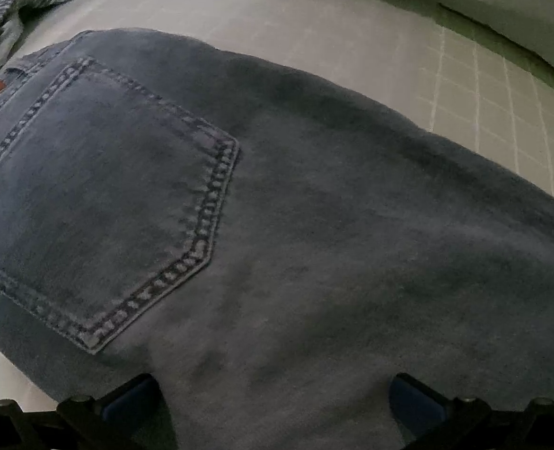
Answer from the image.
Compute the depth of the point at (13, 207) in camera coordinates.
5.3 in
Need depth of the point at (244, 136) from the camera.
7.1 in
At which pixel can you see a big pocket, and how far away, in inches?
(85, 196), 5.7 in
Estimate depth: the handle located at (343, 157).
not visible
